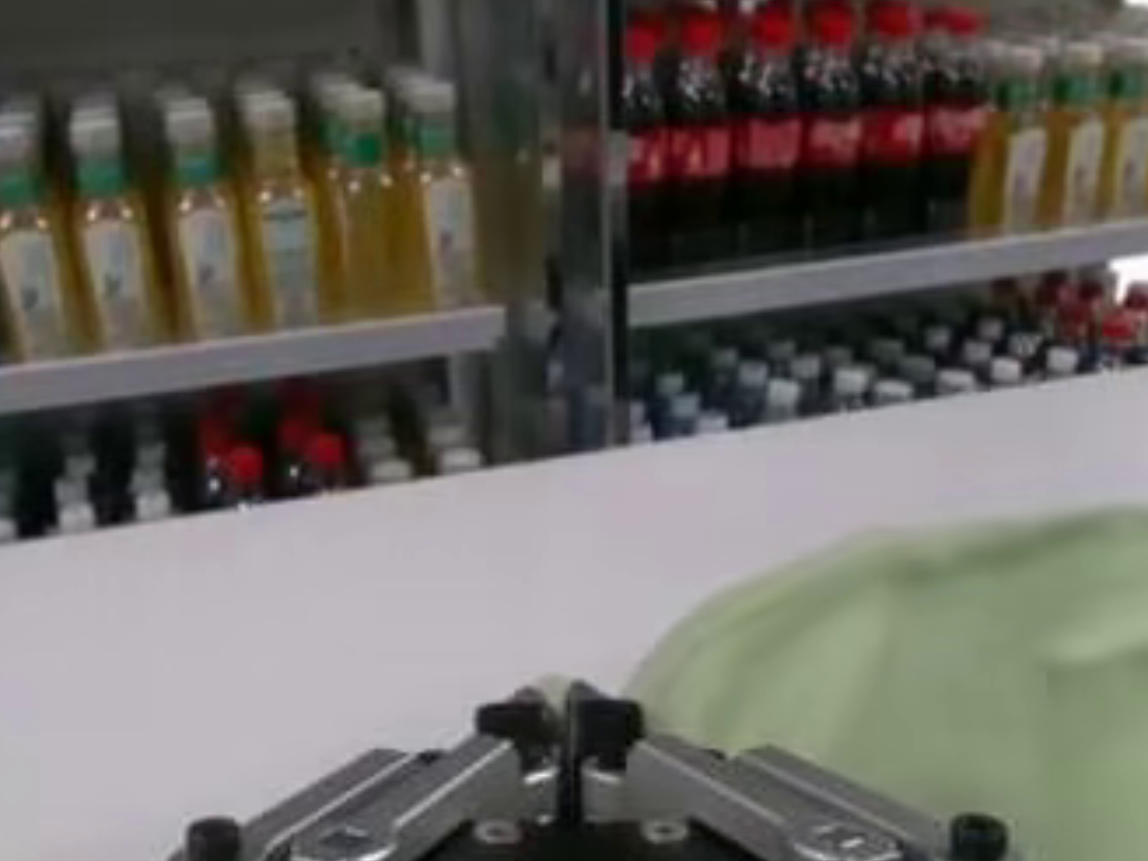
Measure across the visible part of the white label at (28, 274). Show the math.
Actual size ≈ 10.5 cm
Edges: (21, 231), (42, 355)
Size in pixels = √((42 - 21)² + (355 - 231)²) = 126 px
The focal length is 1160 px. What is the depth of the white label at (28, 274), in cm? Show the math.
Distance from the camera = focal length × actual size / size in pixels = 1160 × 10.5 / 126 = 96.7 cm
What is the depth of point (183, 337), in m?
1.02
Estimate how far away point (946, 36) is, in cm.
115.4
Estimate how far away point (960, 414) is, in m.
0.58
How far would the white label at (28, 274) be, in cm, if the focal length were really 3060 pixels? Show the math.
Distance from the camera = focal length × actual size / size in pixels = 3060 × 10.5 / 126 = 255.0 cm
